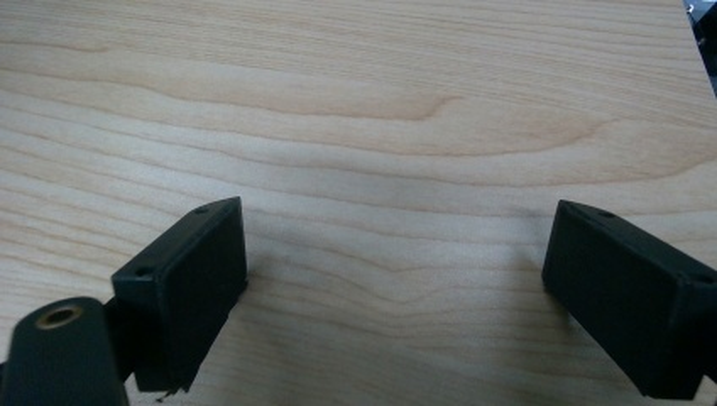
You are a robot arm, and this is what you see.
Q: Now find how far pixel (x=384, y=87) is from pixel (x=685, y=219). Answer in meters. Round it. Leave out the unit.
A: 0.10
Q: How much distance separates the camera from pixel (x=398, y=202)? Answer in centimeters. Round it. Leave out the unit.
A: 11
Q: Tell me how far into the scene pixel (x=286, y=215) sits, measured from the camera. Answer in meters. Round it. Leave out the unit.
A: 0.11
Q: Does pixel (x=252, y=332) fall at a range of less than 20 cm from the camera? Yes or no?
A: yes
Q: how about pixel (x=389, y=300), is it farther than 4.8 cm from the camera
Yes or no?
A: yes
